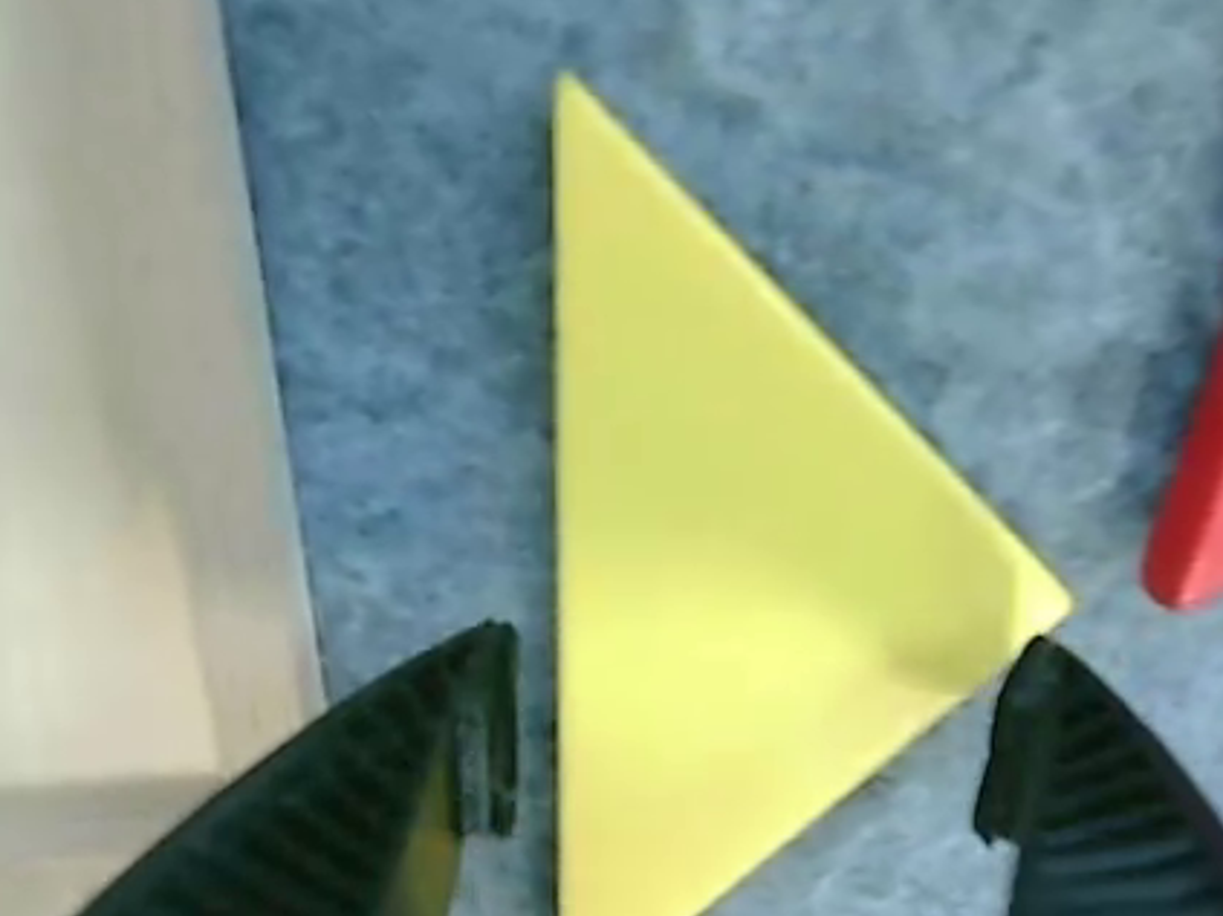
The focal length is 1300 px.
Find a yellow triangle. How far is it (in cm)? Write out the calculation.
Pixel: (784, 585)
Endpoints: (560, 543), (1019, 540)
Size in the image = √((1019 − 560)² + (543 − 540)²) = 459 px
Actual size ≈ 4.4 cm
Distance from the camera = focal length × actual size ÷ size in the image = 1300 × 4.4 ÷ 459 = 12.5 cm
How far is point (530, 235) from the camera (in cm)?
12.6
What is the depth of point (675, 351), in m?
0.120
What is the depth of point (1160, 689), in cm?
13.7
